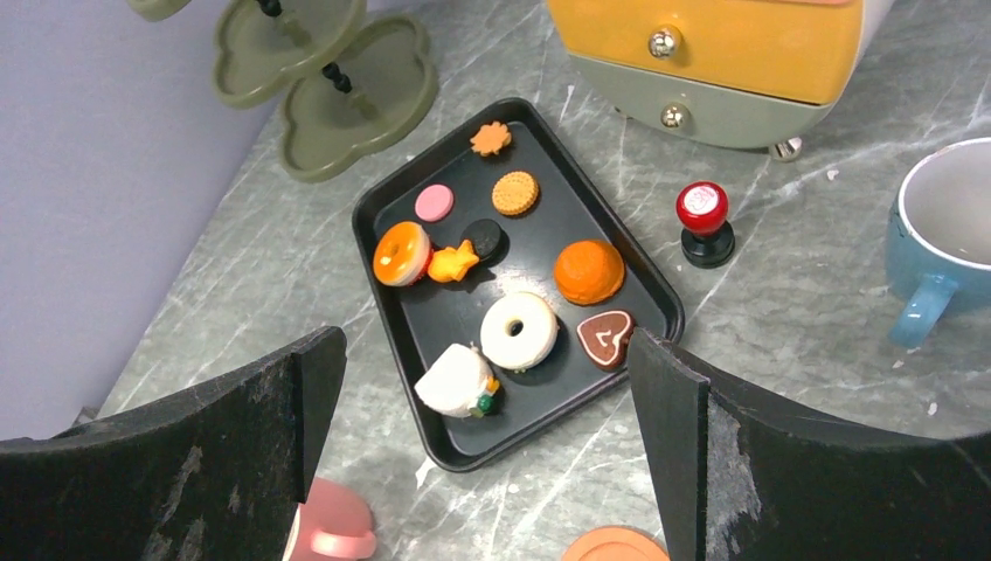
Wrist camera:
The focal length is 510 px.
1. From the jaws, how far left or right is the blue cup?
[A] 23.5 centimeters to the left [B] 23.5 centimeters to the right
B
2. From the jaws, how far left or right is the orange cookie near column 514, row 192 (cm)?
1.5 centimeters to the right.
3. Give the along-axis distance from the fingertip plane to the orange cookie near column 514, row 192.
[A] 20.8 centimeters [B] 31.7 centimeters
B
